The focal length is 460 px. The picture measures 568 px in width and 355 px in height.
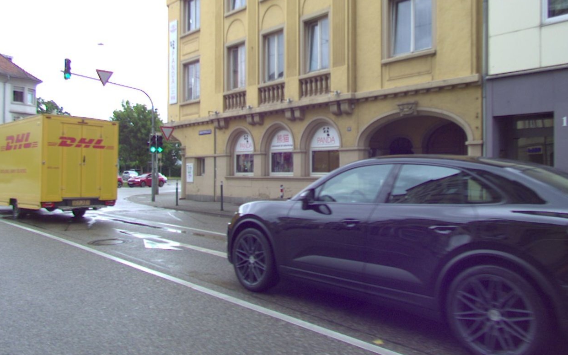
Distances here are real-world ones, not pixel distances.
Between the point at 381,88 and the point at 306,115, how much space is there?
10.9 feet

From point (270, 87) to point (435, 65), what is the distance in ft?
22.2

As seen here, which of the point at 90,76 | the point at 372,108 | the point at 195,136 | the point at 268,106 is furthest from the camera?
the point at 195,136

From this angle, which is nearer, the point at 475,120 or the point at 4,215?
the point at 475,120

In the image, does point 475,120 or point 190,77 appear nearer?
point 475,120

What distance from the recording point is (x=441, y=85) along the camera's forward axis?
1243cm

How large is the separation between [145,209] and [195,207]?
6.25ft

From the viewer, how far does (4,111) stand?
47.8m

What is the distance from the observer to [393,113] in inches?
538

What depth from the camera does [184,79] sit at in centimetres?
2245

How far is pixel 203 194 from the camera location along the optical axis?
21185mm

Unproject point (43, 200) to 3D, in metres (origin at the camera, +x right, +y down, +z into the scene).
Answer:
(-6.15, 0.57, 11.71)

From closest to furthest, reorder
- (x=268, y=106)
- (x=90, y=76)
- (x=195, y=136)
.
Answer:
(x=268, y=106) → (x=90, y=76) → (x=195, y=136)

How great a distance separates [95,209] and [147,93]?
10071mm

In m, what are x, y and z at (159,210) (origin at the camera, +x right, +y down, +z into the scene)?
(-4.70, 1.19, 17.23)

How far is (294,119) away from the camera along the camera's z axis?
54.7ft

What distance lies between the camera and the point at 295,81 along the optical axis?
16184 mm

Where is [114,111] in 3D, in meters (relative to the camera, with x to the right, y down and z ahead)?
(-20.62, -7.83, 55.27)

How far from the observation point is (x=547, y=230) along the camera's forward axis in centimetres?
316

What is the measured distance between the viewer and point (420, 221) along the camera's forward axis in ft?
12.9

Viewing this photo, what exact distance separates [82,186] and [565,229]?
11.7 m

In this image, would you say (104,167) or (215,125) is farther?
(215,125)

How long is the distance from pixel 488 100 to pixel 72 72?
52.9ft
